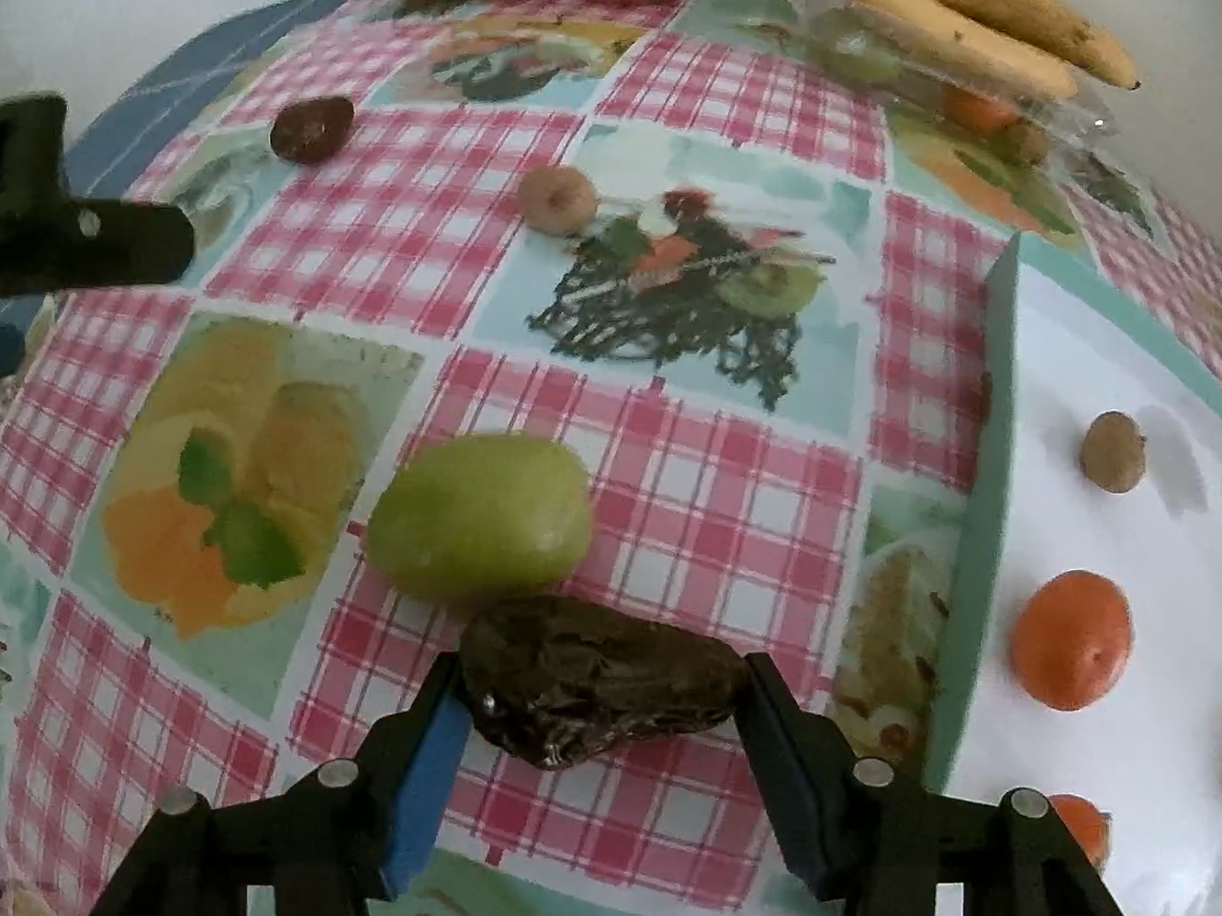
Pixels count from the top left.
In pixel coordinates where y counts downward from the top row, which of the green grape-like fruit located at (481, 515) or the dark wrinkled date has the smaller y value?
the green grape-like fruit
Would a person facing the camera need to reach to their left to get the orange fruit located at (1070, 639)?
yes
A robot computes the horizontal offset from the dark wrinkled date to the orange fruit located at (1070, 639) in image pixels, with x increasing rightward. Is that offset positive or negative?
positive
